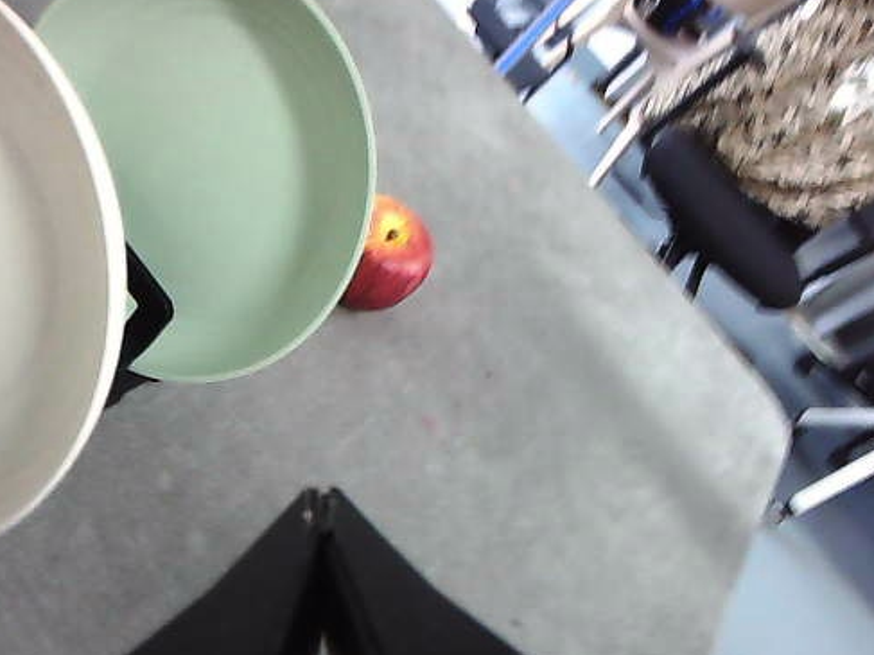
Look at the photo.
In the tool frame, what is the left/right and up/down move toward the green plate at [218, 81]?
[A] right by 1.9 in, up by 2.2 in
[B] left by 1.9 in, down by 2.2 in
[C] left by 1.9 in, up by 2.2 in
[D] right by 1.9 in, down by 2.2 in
C
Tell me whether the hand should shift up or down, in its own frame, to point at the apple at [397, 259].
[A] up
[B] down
B
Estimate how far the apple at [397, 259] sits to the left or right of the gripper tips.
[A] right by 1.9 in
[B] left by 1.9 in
A
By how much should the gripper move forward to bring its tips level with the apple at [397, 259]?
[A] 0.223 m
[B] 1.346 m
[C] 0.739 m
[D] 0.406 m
D
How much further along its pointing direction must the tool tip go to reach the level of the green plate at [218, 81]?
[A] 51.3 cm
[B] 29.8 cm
B
